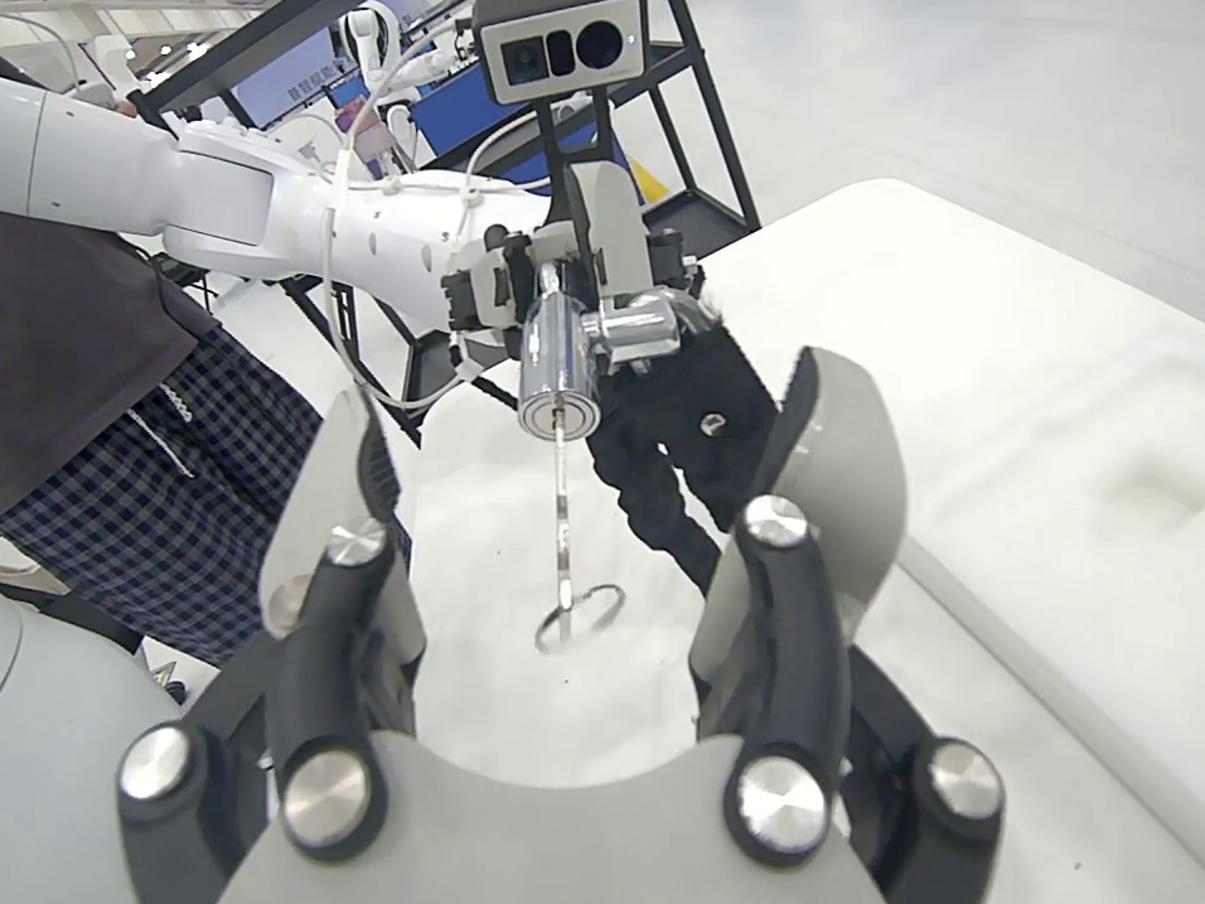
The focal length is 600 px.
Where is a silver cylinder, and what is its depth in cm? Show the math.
Position in the image: (557, 361)
Edges: (522, 352), (591, 352)
Size in pixels = 591 − 522 = 69 px
True size ≈ 1.6 cm
Depth = focal length × true size ÷ size in pixels = 600 × 1.6 ÷ 69 = 13.9 cm
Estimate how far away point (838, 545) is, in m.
0.08
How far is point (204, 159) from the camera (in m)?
0.47
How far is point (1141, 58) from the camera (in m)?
1.62
